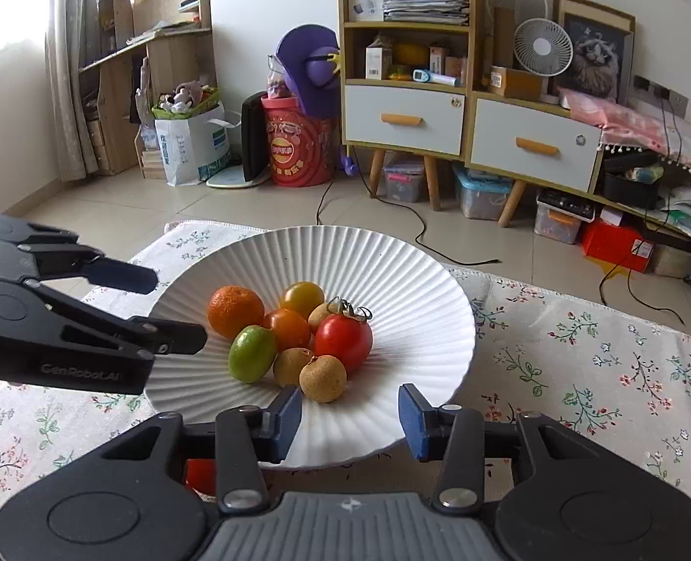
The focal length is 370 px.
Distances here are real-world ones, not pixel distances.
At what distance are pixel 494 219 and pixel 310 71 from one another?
74.6cm

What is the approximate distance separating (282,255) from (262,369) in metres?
0.112

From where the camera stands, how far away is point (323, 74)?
1.027m

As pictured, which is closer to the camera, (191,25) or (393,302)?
(393,302)

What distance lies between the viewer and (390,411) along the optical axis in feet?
0.551

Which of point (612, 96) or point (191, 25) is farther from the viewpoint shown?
point (191, 25)

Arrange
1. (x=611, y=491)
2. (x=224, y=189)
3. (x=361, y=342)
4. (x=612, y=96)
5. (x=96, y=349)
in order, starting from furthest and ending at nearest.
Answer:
(x=224, y=189)
(x=612, y=96)
(x=361, y=342)
(x=96, y=349)
(x=611, y=491)

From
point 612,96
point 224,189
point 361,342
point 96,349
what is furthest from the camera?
point 224,189

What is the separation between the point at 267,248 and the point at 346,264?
6.5cm

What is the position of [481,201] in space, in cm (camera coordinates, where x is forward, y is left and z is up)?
(103.8, -41.1, 24.6)

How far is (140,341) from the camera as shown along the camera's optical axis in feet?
0.449

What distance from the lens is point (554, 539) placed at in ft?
0.120

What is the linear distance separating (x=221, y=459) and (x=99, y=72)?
227.4 centimetres

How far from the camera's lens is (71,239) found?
17.3 cm

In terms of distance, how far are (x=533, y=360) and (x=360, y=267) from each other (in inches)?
5.69

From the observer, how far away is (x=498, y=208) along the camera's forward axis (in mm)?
1036

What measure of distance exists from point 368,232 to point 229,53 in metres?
1.519

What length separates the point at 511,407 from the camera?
0.197m

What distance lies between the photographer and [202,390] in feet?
0.606

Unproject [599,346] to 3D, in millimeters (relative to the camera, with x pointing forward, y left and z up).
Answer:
(231, -198, -47)

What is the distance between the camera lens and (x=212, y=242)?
371 mm

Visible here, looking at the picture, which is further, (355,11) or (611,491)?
(355,11)

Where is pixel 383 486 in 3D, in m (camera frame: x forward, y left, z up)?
(0.163, -0.019, -0.104)
